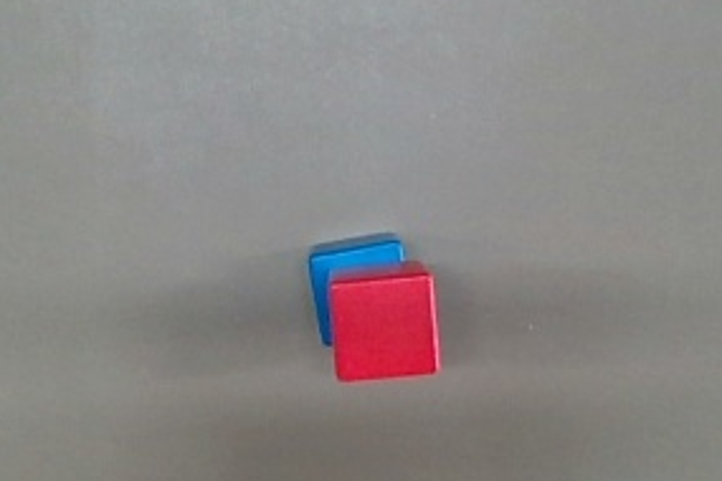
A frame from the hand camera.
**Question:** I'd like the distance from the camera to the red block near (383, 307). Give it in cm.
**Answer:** about 46 cm

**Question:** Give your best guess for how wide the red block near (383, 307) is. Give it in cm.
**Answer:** about 5 cm

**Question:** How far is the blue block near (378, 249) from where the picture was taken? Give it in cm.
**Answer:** about 52 cm

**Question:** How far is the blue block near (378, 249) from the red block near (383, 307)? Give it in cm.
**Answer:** about 6 cm

